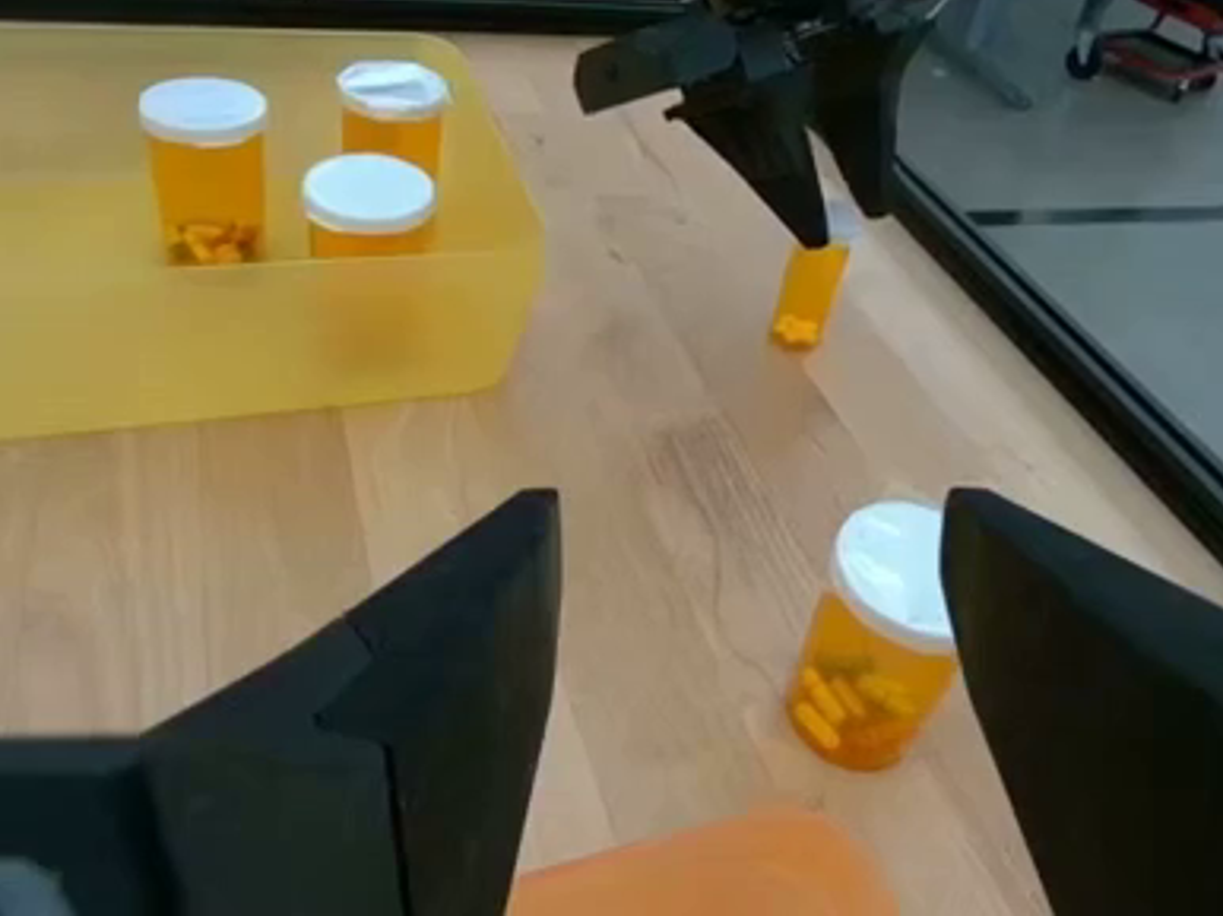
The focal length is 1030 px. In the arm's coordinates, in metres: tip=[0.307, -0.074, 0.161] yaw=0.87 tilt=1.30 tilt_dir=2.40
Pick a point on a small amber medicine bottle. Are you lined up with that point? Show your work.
Small amber medicine bottle: at (809, 296)
Where the gripper would land if lowered vertically: below the picture
Gap right in the picture: about 0.077 m
Gap up in the picture: about 0.278 m
Picture right, in the arm's axes = (cos(yaw), sin(yaw)) = (cos(0.87), sin(0.87)) = (0.645, 0.764)
Picture up, in the arm's axes = (-sin(yaw), cos(yaw)) = (-0.764, 0.645)
Move = gap right * picture right + gap up * picture up = 0.077 * (0.645, 0.764) + 0.278 * (-0.764, 0.645) = (-0.163, 0.238) m
Target = tip + move = (0.307, -0.074) + (-0.163, 0.238) = (0.144, 0.164) m
Distance to move = sqrt((-0.163)^2 + 0.238^2) = 0.288 m
Lined up (within 0.02 m)? 0.288 >= 0.02, so no
